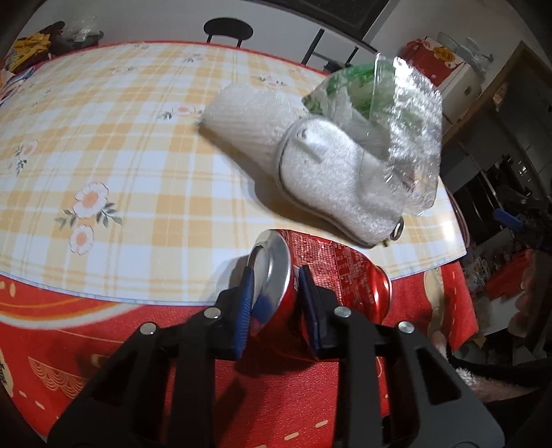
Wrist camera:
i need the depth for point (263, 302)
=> around 10.0 cm
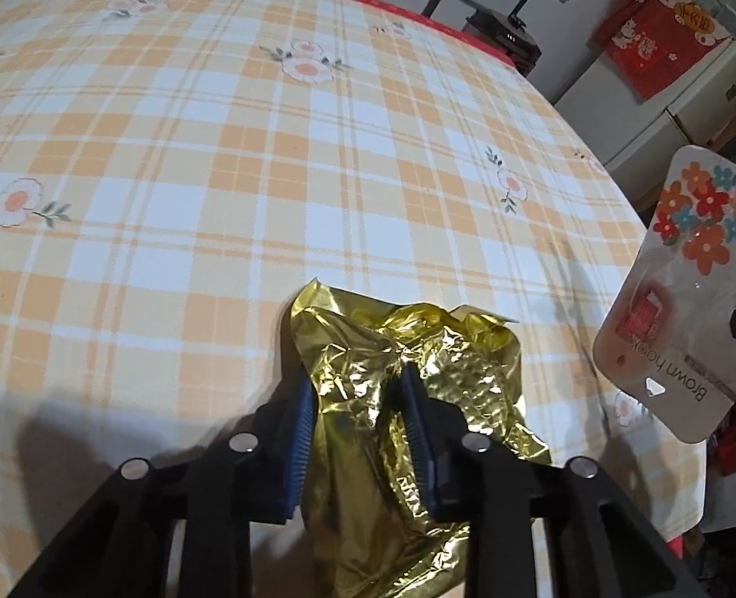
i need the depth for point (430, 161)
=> around 22.4 cm
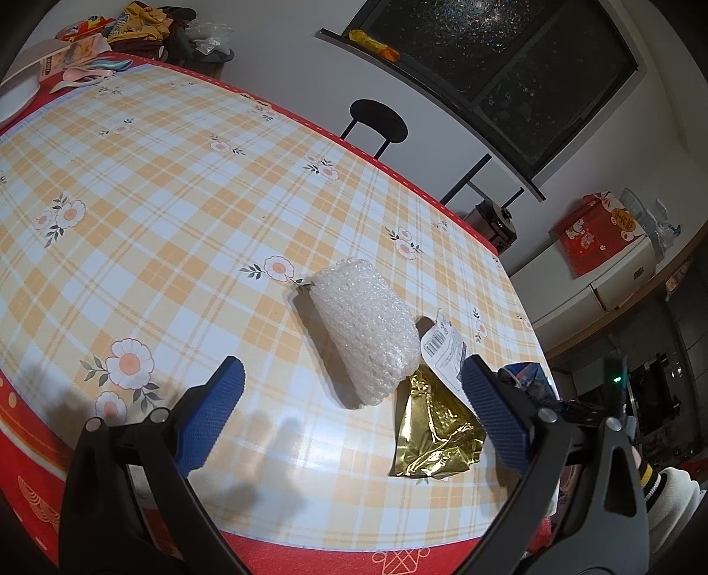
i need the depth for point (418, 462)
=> around 19.8 cm
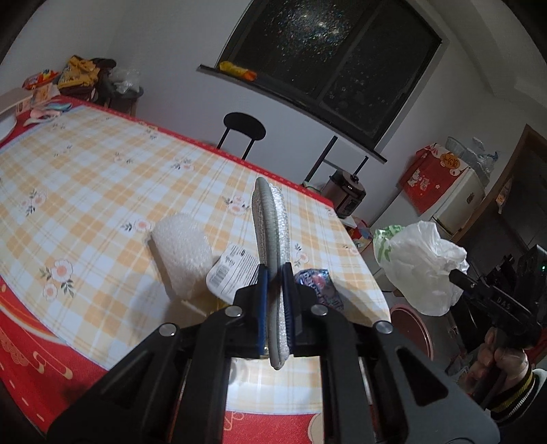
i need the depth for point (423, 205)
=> around 134.4 cm
